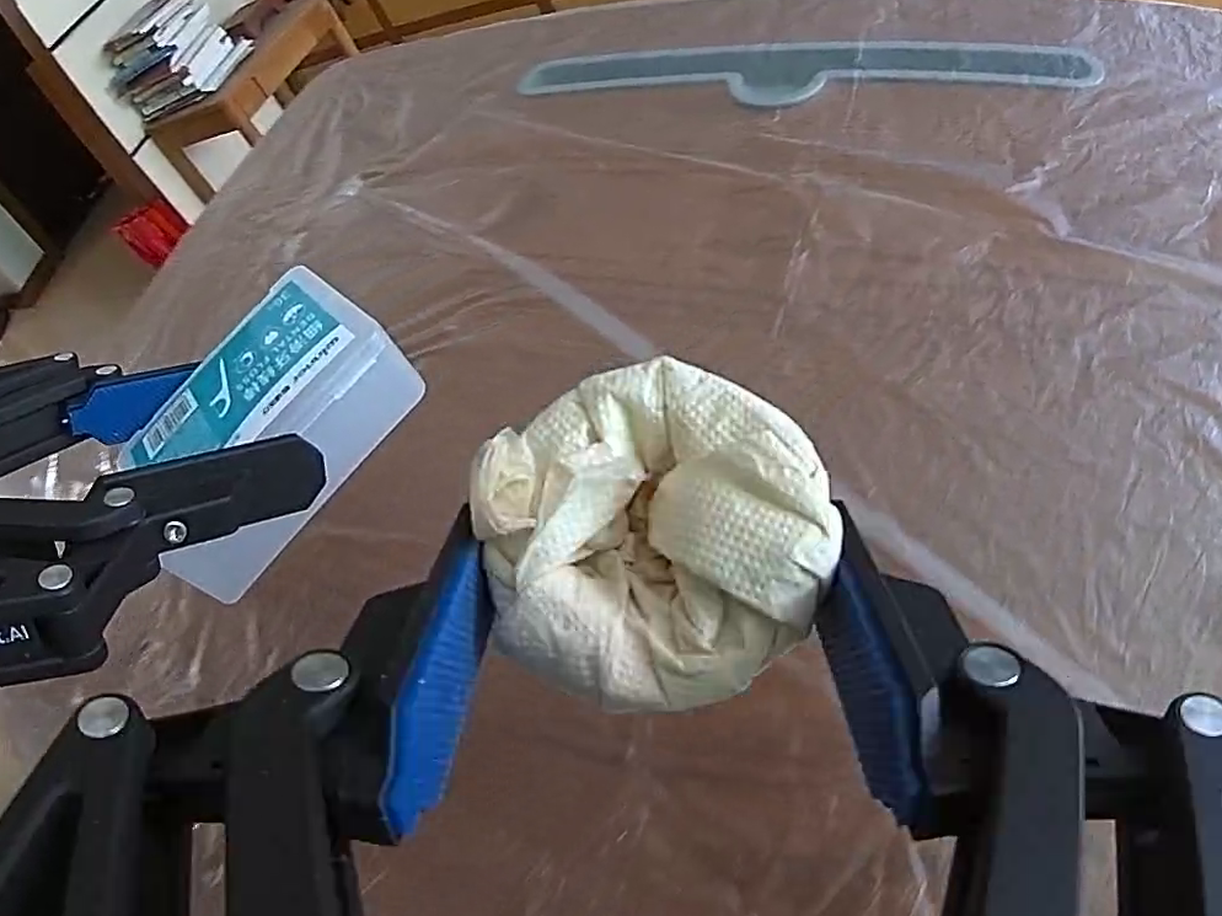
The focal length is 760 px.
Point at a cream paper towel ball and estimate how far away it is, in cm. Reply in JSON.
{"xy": [663, 535], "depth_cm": 10.6}
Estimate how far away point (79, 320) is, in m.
2.203
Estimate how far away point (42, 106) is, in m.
2.375
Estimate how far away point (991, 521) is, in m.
0.173
